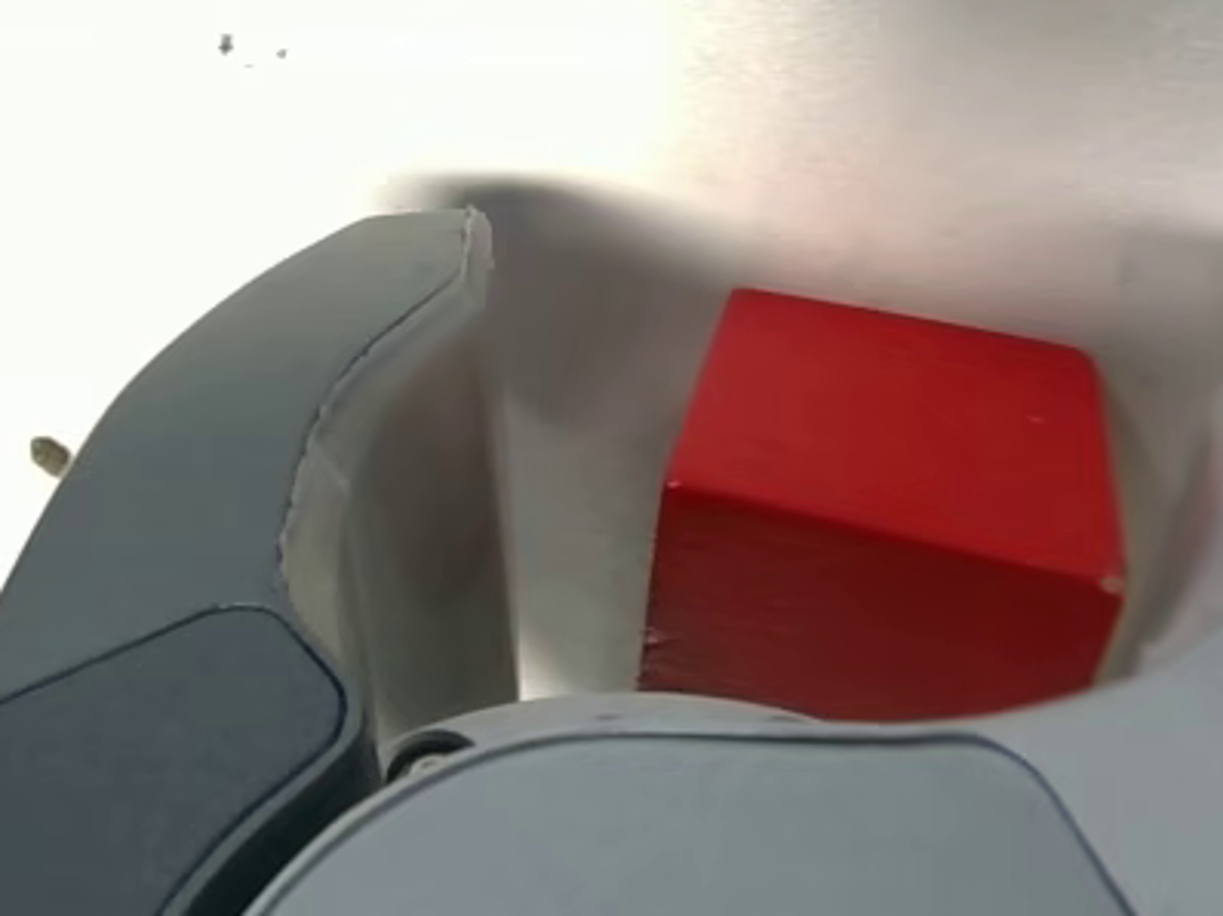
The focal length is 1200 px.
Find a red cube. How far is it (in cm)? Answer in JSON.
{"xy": [892, 517], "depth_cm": 10.9}
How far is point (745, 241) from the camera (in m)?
0.14
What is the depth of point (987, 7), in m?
0.12
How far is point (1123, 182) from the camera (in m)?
0.12
